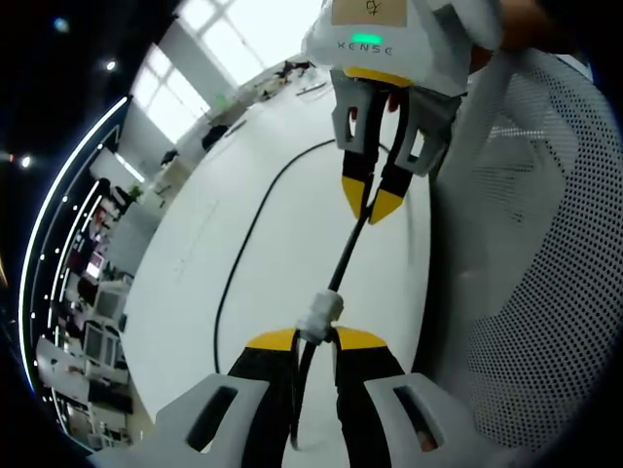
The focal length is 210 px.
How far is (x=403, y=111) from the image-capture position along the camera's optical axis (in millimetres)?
106

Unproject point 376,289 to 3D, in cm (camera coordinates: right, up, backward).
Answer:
(7.3, -6.2, -23.3)

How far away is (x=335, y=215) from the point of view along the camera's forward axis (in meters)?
0.323

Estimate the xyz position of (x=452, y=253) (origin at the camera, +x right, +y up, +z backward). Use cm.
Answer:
(16.2, -1.9, -20.4)

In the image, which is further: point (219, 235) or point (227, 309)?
point (219, 235)

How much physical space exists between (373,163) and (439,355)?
197mm

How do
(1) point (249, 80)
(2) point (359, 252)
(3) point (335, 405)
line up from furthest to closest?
(1) point (249, 80) > (2) point (359, 252) > (3) point (335, 405)

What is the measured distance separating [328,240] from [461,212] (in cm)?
19.0

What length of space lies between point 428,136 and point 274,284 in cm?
28.0

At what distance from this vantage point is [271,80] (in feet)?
3.573

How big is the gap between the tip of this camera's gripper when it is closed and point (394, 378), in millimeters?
62

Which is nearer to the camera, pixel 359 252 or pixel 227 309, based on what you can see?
pixel 359 252

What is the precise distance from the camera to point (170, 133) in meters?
2.572

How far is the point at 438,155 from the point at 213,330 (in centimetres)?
40.3

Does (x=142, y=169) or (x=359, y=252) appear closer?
(x=359, y=252)

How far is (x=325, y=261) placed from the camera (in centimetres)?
28.7

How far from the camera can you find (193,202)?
0.718 metres

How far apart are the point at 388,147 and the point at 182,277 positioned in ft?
1.898

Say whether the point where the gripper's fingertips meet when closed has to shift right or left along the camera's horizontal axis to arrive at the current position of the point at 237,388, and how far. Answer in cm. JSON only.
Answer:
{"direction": "left", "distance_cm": 3.1}

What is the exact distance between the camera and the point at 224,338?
29.5 cm

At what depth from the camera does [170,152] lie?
7.724 feet

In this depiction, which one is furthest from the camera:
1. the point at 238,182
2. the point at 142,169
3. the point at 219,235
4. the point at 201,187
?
the point at 142,169

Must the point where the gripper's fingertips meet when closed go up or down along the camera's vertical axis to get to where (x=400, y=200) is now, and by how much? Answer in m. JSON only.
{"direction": "up", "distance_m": 0.086}

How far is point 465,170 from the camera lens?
0.595 ft

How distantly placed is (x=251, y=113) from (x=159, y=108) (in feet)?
8.695

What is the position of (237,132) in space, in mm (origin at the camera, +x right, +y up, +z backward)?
(-444, 597, -1013)

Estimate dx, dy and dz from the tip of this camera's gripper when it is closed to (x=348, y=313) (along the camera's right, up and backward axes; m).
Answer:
(0.037, -0.033, -0.117)
